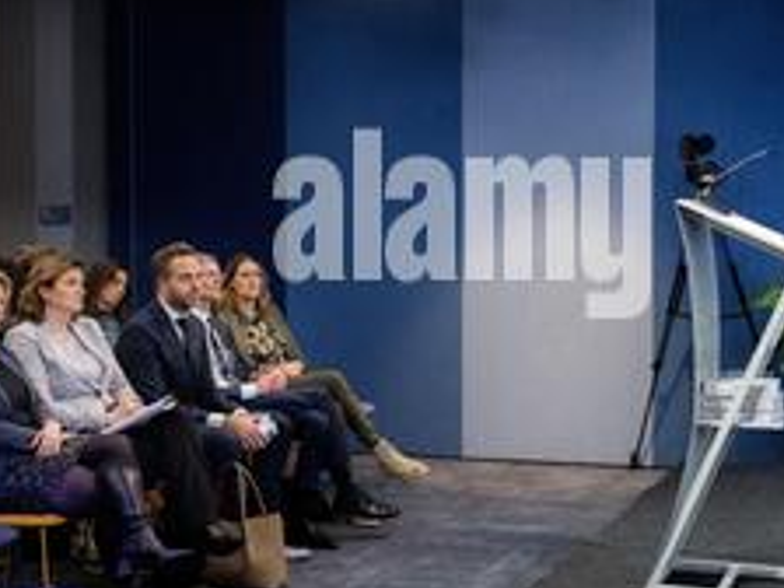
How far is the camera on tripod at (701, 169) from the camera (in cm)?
758.2
